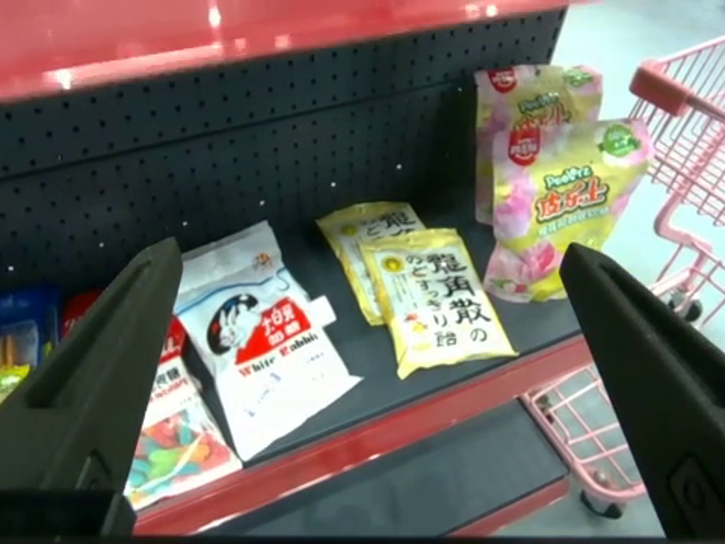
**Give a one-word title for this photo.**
Candy

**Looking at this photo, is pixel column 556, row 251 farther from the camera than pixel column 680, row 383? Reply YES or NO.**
YES

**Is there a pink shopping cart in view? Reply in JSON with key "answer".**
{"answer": "yes"}

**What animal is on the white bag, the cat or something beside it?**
It's a rabbit, not a cat.

